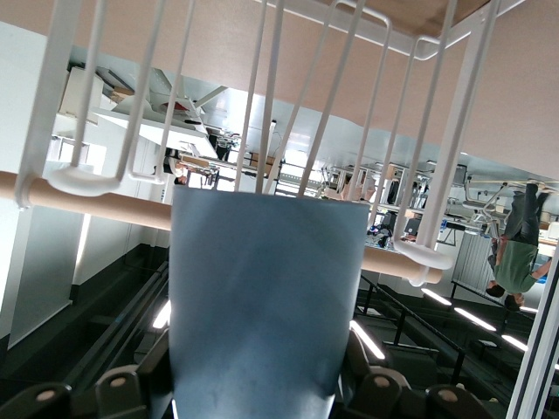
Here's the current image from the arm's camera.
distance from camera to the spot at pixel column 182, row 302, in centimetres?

11.5

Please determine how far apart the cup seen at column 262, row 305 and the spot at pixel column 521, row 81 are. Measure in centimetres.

32.8

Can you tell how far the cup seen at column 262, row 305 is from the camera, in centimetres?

10.6

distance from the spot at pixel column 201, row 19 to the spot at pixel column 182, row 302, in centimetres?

30.0

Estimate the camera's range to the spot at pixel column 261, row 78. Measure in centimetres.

44.9

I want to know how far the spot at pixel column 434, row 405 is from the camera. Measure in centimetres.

10.2

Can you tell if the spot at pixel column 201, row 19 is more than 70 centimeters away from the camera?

Nope

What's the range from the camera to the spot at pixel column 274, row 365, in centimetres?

10.9

